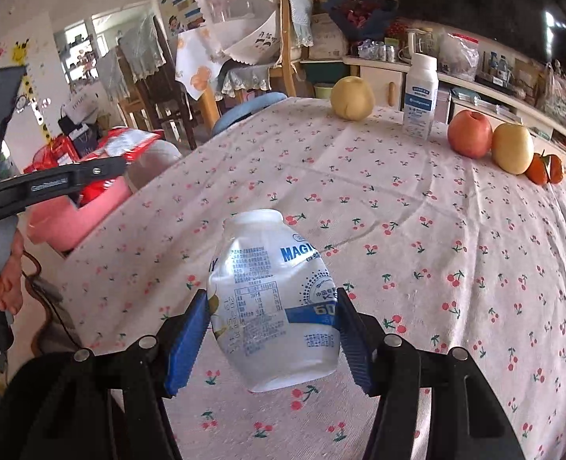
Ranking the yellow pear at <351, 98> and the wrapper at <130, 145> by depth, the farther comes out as the yellow pear.
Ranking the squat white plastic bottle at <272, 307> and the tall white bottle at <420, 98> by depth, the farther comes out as the tall white bottle.
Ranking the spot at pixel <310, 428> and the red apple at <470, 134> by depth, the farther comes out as the red apple at <470, 134>.
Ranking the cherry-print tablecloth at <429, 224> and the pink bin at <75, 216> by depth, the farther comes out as the pink bin.
